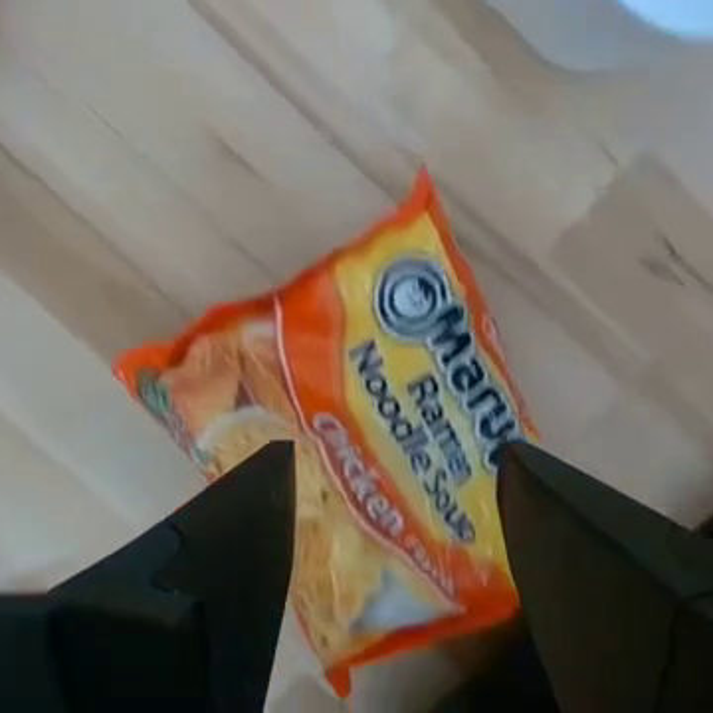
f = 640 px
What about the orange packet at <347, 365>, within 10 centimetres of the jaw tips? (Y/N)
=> Y
